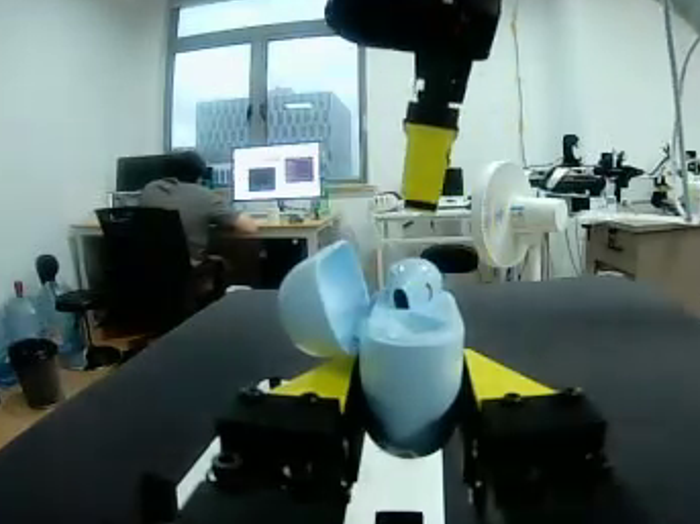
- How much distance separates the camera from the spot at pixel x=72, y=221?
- ~2.25 m.
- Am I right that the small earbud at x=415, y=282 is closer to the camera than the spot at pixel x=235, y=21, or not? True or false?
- True.
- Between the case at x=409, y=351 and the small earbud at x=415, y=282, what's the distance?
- ~0.02 m.
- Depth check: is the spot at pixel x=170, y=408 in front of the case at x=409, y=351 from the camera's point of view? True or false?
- False.
